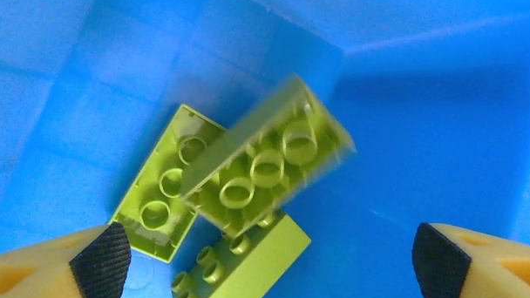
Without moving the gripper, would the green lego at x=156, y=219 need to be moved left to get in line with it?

no

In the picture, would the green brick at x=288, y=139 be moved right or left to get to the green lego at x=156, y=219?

left

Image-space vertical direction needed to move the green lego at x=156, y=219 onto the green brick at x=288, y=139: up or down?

up

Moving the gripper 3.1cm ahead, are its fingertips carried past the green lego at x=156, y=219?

no

